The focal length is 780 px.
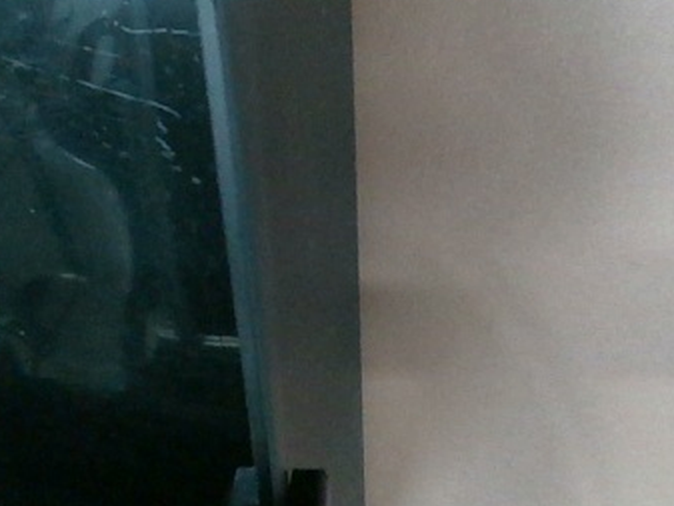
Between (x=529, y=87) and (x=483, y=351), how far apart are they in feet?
0.262

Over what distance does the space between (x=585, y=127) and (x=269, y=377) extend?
114 millimetres

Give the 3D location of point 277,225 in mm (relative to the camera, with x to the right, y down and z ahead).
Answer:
(-10, -5, 129)

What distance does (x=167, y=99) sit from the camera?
214 mm

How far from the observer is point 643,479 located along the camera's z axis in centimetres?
23.5

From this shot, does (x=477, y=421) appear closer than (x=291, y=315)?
No

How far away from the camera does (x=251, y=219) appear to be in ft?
0.388

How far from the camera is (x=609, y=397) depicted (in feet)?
0.744

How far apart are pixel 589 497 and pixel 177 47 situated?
18.2 centimetres

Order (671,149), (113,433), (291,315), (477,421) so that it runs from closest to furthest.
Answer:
(291,315)
(671,149)
(477,421)
(113,433)

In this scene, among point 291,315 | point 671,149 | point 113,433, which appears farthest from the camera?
point 113,433

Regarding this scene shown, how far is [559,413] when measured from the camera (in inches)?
9.19

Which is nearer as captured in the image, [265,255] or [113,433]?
[265,255]

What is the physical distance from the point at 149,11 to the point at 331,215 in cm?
8.0

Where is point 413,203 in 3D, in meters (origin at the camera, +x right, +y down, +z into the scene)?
(0.021, -0.014, 0.219)

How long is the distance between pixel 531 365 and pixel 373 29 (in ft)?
0.351

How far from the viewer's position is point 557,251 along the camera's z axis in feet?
0.699

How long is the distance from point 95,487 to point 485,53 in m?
0.213

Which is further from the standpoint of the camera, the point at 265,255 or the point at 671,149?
the point at 671,149

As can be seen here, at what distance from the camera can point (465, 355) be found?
0.234 metres

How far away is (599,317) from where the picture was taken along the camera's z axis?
21.7 cm

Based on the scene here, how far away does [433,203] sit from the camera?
0.217 m

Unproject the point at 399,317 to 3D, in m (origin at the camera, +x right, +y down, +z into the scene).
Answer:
(0.019, 0.019, 0.235)
